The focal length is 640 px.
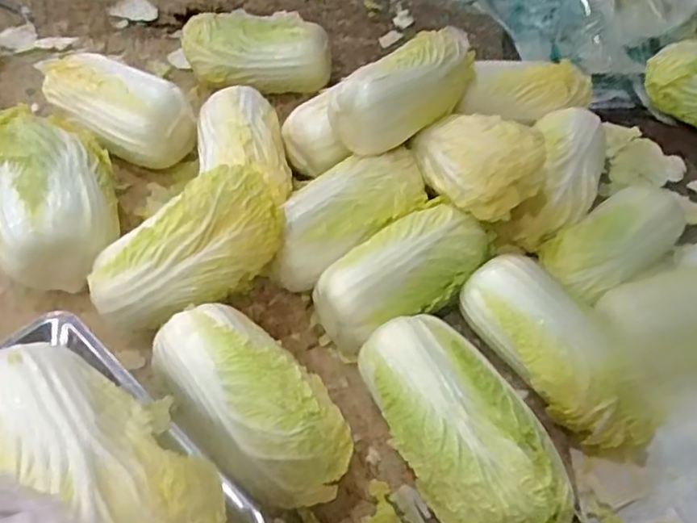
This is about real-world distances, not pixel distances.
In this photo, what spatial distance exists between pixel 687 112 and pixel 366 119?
48.8cm

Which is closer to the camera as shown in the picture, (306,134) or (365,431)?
(365,431)

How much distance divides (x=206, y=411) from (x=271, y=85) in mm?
469

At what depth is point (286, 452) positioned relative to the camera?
0.45 metres

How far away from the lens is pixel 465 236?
0.59m

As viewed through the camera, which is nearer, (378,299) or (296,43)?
(378,299)

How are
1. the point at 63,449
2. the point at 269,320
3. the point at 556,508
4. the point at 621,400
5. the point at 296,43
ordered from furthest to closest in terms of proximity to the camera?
the point at 296,43 → the point at 269,320 → the point at 621,400 → the point at 556,508 → the point at 63,449

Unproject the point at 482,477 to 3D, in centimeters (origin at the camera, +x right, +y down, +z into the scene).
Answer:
(9.5, 15.3, 45.2)

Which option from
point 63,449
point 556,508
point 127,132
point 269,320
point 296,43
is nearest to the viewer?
point 63,449

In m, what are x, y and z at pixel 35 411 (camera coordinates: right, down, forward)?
(-0.170, 0.081, 0.344)

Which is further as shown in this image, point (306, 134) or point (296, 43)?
point (296, 43)

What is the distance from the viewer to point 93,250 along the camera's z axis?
1.920 ft

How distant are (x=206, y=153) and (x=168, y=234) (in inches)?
6.40

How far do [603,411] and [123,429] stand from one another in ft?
1.23

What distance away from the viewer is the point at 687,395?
585 mm

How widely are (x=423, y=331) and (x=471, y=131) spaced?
0.686 feet

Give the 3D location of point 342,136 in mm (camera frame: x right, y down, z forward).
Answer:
(-6, -126, 645)

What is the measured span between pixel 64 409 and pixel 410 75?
0.44 metres

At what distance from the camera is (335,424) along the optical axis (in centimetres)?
48.0

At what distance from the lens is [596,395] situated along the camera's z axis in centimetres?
52.4

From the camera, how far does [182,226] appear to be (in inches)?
20.92

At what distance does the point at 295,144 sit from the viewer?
0.71 metres

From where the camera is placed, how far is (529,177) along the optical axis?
1.846 feet
